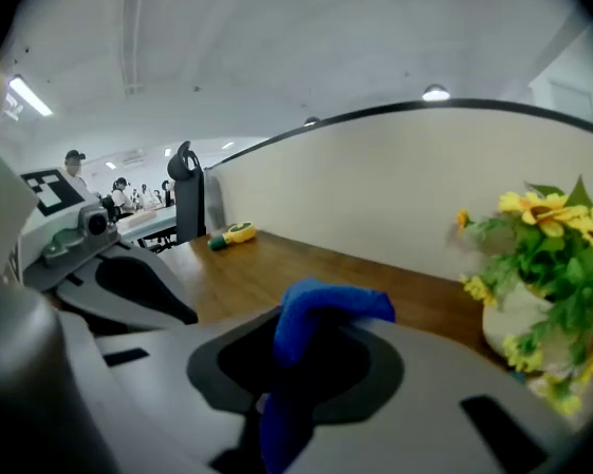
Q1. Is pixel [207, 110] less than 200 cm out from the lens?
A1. nope

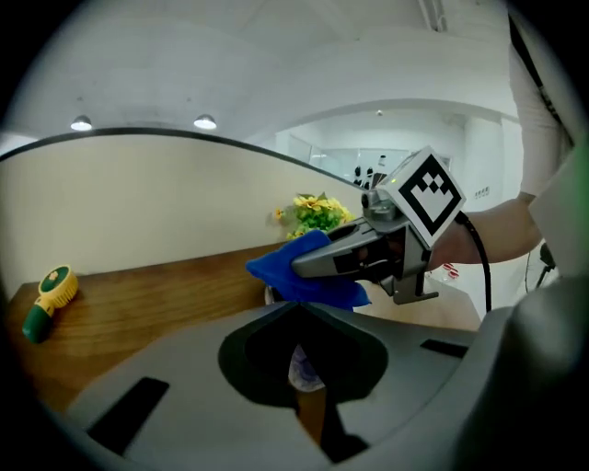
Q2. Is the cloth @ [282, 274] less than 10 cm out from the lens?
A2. nope

